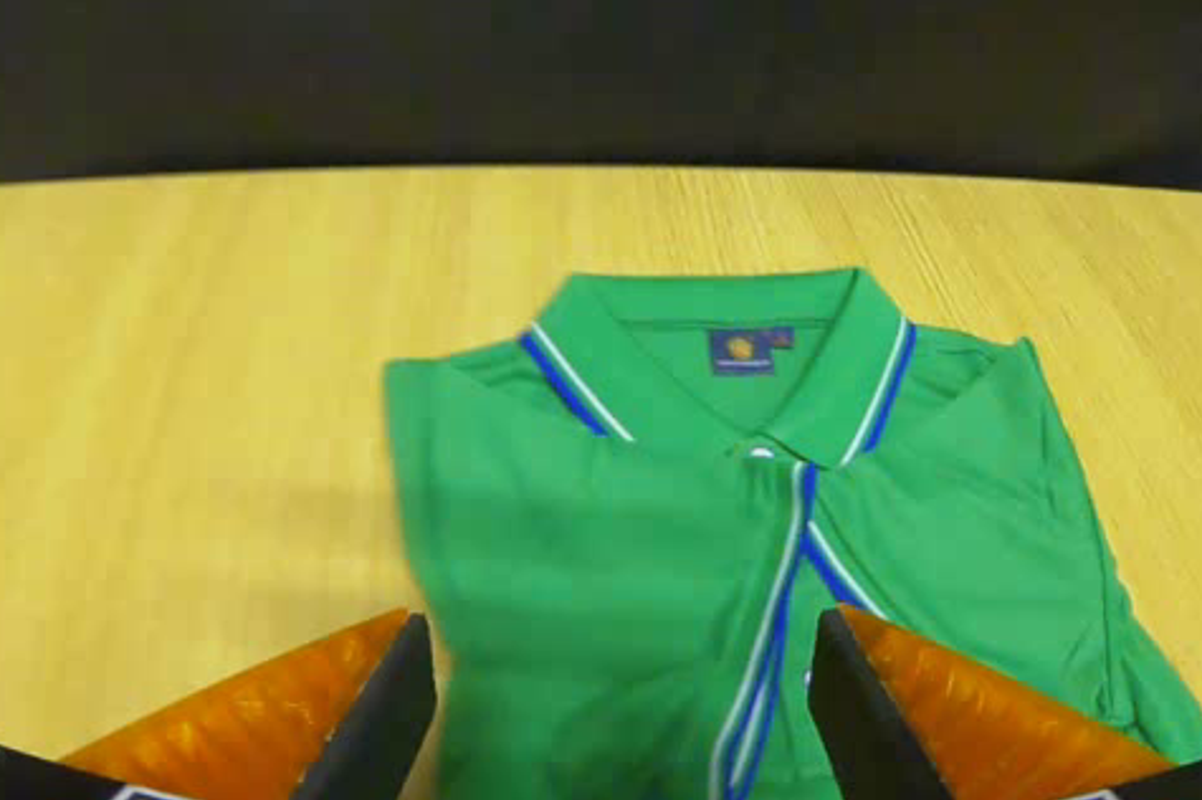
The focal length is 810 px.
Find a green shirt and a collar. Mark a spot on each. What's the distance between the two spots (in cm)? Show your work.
Green shirt: pixel (737, 456), depth ≈ 30.1 cm
Collar: pixel (636, 393), depth ≈ 31.8 cm
Offset in the image plane ≈ 4.6 cm
Depth offset = 31.8 − 30.1 = 1.7 cm
Total distance = √(offset in the image plane² + depth offset²) = √(4.6² + 1.7²) = 4.9 cm
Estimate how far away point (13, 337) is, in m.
0.310
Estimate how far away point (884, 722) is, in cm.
10.3
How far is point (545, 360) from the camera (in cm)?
32.7
